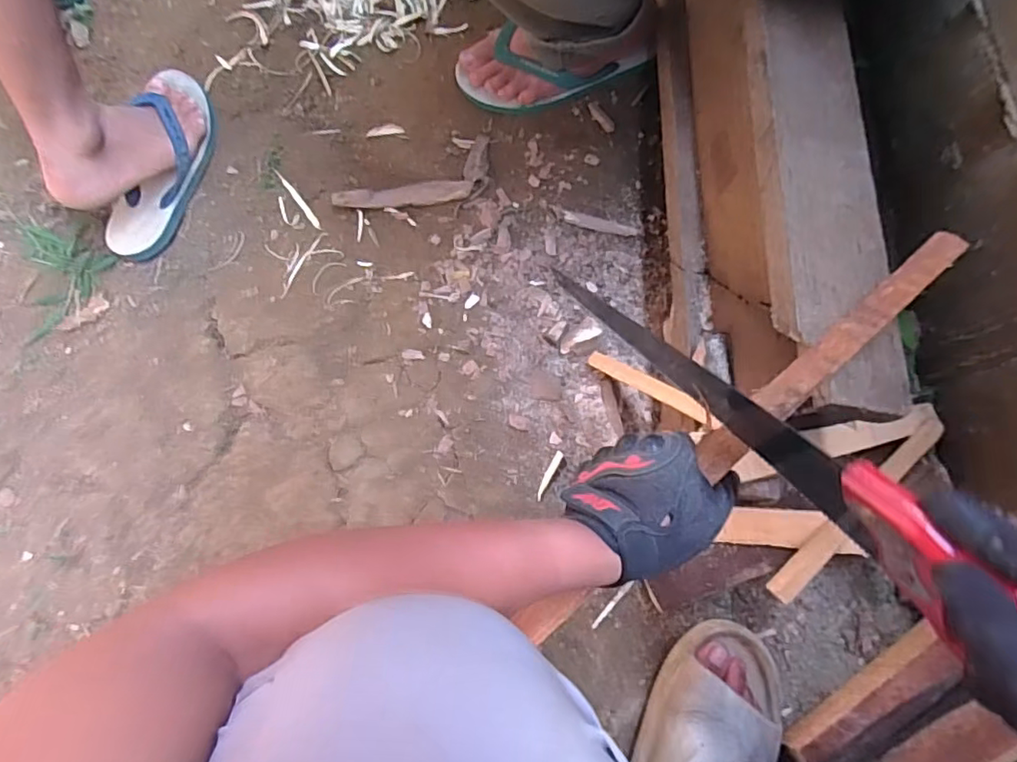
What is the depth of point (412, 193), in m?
0.720
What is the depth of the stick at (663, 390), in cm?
61.4
